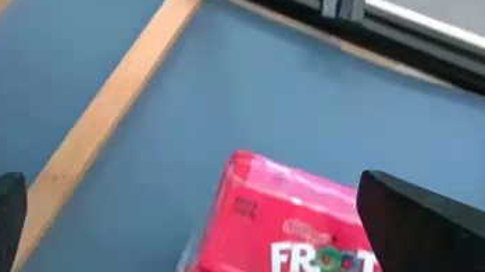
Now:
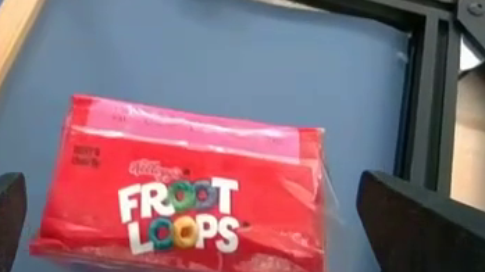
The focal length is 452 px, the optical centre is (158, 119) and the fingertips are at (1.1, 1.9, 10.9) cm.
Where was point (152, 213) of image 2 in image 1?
[300, 270]
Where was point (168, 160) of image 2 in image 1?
[319, 225]
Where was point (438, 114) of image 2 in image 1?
out of view
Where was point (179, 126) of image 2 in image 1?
[331, 197]
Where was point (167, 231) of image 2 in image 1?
out of view
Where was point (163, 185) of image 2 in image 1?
[312, 247]
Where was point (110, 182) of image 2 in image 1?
[264, 234]
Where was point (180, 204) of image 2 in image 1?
[326, 267]
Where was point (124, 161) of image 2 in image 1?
[279, 218]
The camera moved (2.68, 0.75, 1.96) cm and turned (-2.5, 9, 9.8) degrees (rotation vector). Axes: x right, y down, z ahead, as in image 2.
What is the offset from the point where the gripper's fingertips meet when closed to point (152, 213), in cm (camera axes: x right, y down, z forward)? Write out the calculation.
Same point in image 1: (300, 270)
Lens distortion: small
Corrected for the turn = (300, 270) rotated by (2.5, -9, -9.8) degrees = (245, 224)
Disparity in x = 245 − 152 = 93 px
Pixels from centre = 245 − 158 = 87 px
Depth = (focal length × move right − pixels from centre × move ahead) ÷ disparity = (452 × 2.68 − 87 × 1.96) ÷ 93 = (1211.36 − 170.52) ÷ 93 = 1040.84 ÷ 93 = 11.2 cm
Right of the camera = (x − centre x) × depth ÷ focal length = (152 − 158) × 11.2 ÷ 452 = -0.1 cm
Down from the camera = (y − centre y) × depth ÷ focal length = (213 − 119) × 11.2 ÷ 452 = 2.3 cm
From the fingertips = (right, down, depth) − fingertips = (-0.1, 2.3, 11.2) − (1.1, 1.9, 10.9) = (-1.2, 0.4, 0.3) cm
Would closing now pinch that exact spot? yes
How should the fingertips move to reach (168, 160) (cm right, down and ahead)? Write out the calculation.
Same point in image 1: (319, 225)
Lens distortion: small
Corrected for the turn = (319, 225) rotated by (2.5, -9, -9.8) degrees = (255, 179)
Disparity in x = 255 − 168 = 87 px
Pixels from centre = 255 − 158 = 97 px
Depth = (focal length × move right − pixels from centre × move ahead) ÷ disparity = (452 × 2.68 − 97 × 1.96) ÷ 87 = (1211.36 − 190.12) ÷ 87 = 1021.24 ÷ 87 = 11.7 cm
Right of the camera = (x − centre x) × depth ÷ focal length = (168 − 158) × 11.7 ÷ 452 = 0.3 cm
Down from the camera = (y − centre y) × depth ÷ focal length = (160 − 119) × 11.7 ÷ 452 = 1.1 cm
From the fingertips = (right, down, depth) − fingertips = (0.3, 1.1, 11.7) − (1.1, 1.9, 10.9) = (-0.8, -0.8, 0.8) cm
Would closing now pinch that exact spot? maybe
